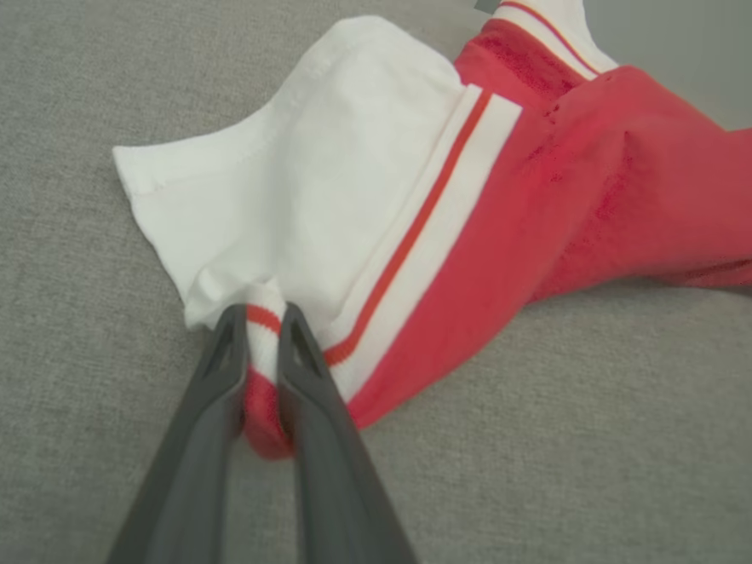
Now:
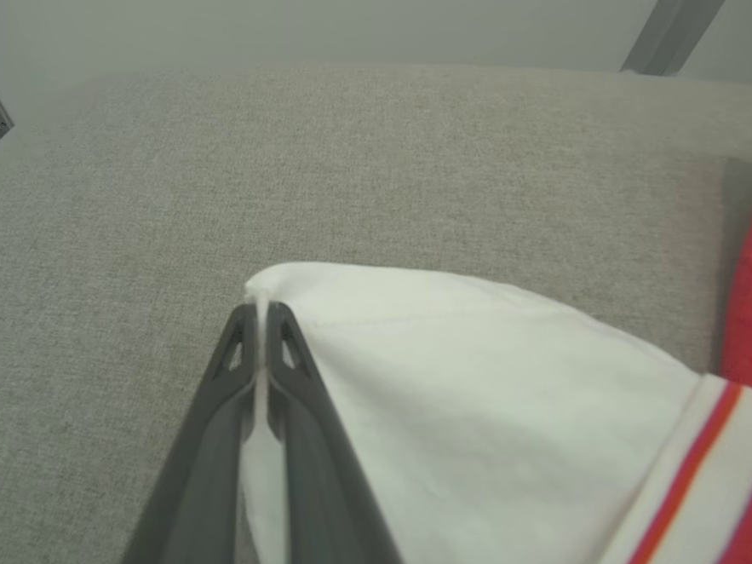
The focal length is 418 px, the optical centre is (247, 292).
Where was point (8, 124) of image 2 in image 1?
out of view
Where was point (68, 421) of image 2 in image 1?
out of view
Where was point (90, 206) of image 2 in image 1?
out of view
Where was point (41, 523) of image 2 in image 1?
out of view
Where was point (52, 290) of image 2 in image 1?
out of view
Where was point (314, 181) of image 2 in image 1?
out of view
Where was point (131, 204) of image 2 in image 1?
out of view
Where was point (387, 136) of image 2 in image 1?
out of view
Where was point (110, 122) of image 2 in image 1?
out of view
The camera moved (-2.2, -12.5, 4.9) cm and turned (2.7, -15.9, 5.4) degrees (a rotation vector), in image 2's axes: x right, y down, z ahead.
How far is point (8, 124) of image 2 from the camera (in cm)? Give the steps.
Same point in image 1: out of view, so can't triangulate
Estimated depth ≈ 76.0 cm
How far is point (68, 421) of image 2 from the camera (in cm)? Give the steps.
Same point in image 1: out of view, so can't triangulate
Estimated depth ≈ 15.1 cm
